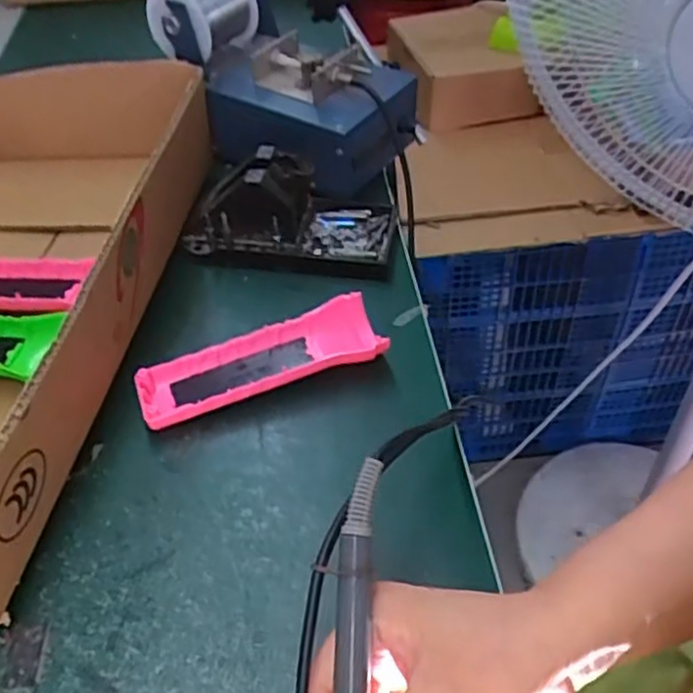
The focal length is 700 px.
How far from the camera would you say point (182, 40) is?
22.81 inches

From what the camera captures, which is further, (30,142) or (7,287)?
(30,142)

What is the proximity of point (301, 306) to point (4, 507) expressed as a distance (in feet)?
0.794

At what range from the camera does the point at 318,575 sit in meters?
0.285

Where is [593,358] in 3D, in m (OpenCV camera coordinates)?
(0.387, 0.019, 1.096)

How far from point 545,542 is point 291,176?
33.72 inches

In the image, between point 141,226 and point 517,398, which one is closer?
point 141,226

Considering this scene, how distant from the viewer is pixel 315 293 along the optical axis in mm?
511

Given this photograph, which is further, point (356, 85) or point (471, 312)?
point (471, 312)

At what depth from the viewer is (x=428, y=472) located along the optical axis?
397mm

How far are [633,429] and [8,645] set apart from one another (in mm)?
1128

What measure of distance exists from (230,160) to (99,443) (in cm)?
30.6

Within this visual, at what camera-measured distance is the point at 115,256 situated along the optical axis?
414mm

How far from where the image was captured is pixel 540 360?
1091 mm

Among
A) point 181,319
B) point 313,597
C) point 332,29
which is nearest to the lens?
point 313,597

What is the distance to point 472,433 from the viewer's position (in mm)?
1252

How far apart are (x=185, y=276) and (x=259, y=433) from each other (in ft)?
0.509

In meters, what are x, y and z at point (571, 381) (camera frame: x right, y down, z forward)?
(0.364, 0.056, 1.135)

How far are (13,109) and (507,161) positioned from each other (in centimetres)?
64.5

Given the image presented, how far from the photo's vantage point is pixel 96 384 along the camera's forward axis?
1.356 feet

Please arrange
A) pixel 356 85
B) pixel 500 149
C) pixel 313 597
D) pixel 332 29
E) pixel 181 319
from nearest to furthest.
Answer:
pixel 313 597 → pixel 181 319 → pixel 356 85 → pixel 332 29 → pixel 500 149

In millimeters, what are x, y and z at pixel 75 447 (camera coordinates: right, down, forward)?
(-154, 58, 398)

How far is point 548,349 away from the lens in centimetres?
107.1
